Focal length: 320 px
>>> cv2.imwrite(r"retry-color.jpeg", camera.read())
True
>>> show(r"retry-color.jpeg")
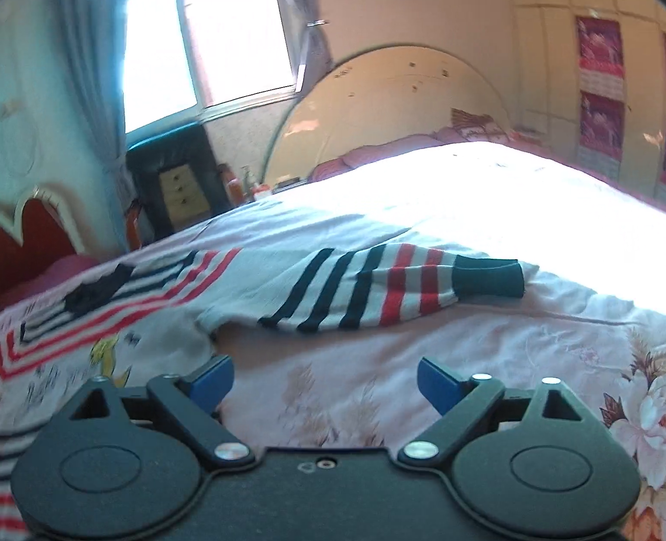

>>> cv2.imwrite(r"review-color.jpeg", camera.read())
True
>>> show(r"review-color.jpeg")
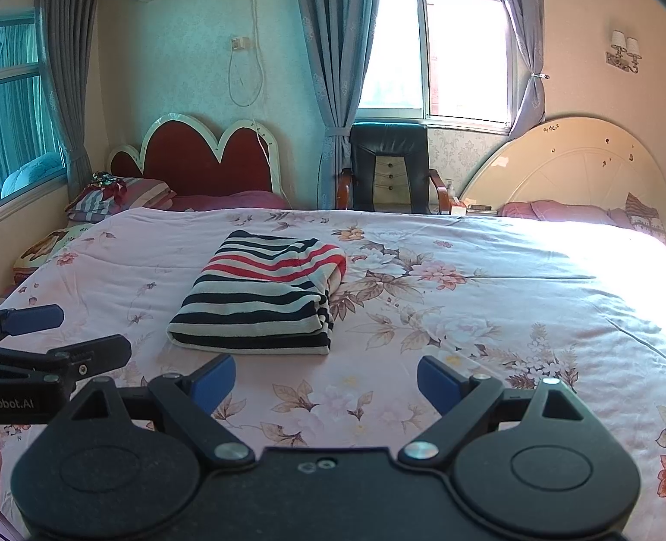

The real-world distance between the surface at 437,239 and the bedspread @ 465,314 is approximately 0.257 m.
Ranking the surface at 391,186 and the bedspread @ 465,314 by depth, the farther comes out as the surface at 391,186.
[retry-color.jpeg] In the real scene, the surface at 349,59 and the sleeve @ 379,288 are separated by 1.759 m, point to point.
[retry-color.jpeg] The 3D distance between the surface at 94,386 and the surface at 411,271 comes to 0.315 m.
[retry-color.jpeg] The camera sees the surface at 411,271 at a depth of 0.343 m.
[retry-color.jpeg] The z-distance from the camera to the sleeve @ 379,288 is 0.342 m.
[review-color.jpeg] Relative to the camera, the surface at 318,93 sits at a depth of 1.582 m.
